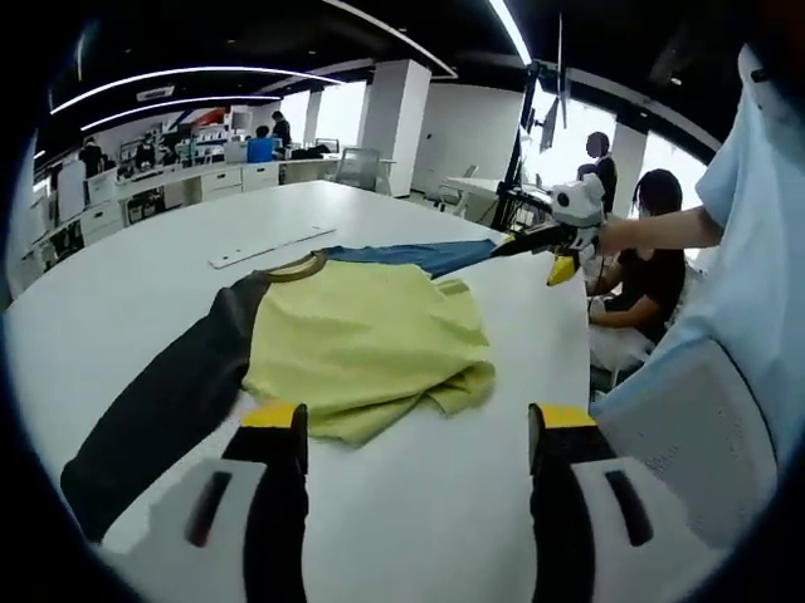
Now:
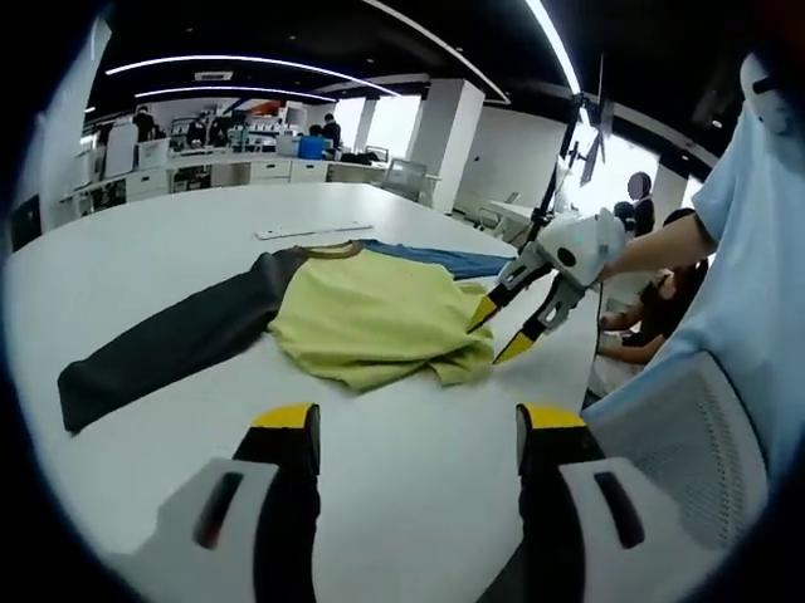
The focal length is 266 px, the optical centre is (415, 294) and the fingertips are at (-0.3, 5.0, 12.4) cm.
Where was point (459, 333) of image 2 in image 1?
[453, 350]
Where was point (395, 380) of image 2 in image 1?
[395, 420]
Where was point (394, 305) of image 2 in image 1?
[375, 328]
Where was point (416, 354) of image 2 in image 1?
[413, 388]
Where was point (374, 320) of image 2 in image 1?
[357, 352]
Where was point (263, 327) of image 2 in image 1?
[238, 385]
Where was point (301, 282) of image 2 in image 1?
[267, 317]
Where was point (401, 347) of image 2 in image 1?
[395, 381]
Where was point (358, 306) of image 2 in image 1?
[336, 336]
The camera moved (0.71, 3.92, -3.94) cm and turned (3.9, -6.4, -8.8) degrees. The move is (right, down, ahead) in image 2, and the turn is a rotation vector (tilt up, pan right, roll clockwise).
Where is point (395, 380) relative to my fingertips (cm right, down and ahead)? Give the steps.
Match in image 1: (395, 420)
Lens distortion: too large to triangulate
Estimated depth ≈ 24.5 cm
Right of the camera ≈ -1.9 cm
Down from the camera ≈ 8.2 cm
From the fingertips = (right, down, depth) − fingertips = (-1.9, 8.2, 24.5) − (-0.3, 5.0, 12.4) = (-1.6, 3.2, 12.1) cm
Between the fingers? no
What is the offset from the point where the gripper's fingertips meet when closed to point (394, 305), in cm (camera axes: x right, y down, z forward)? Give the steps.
Match in image 1: (375, 328)
Lens distortion: small
Corrected for the turn = (375, 328) rotated by (-3.9, 6.4, 8.8) degrees = (399, 342)
Shift in y = 342 − 305 = 37 px
Pixels from centre = 342 − 294 = 48 px
Depth = (focal length × move down − pixels from centre × move ahead) ÷ shift = (266 × 3.92 − 48 × (-3.94)) ÷ 37 = (1042.72 − (-189.12)) ÷ 37 = 1231.84 ÷ 37 = 33.3 cm
Right of the camera = (x − centre x) × depth ÷ focal length = (394 − 415) × 33.3 ÷ 266 = -2.6 cm
Down from the camera = (y − centre y) × depth ÷ focal length = (305 − 294) × 33.3 ÷ 266 = 1.4 cm
From the fingertips = (right, down, depth) − fingertips = (-2.6, 1.4, 33.3) − (-0.3, 5.0, 12.4) = (-2.3, -3.6, 20.9) cm
Between the fingers? no
